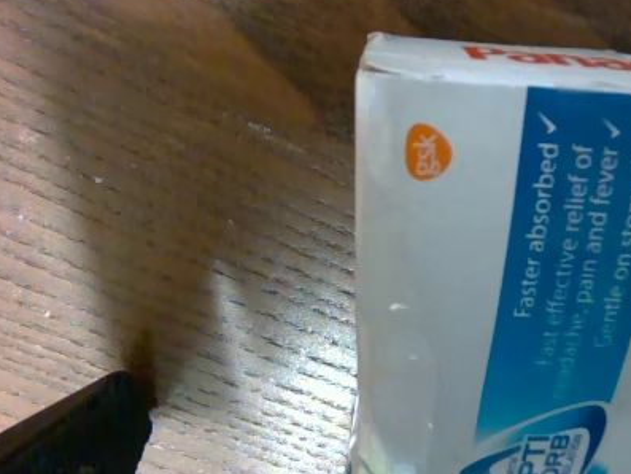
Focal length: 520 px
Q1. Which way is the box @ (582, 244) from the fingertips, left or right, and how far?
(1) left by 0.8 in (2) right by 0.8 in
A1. 2

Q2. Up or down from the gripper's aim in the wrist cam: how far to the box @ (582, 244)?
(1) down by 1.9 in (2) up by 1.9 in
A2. 2

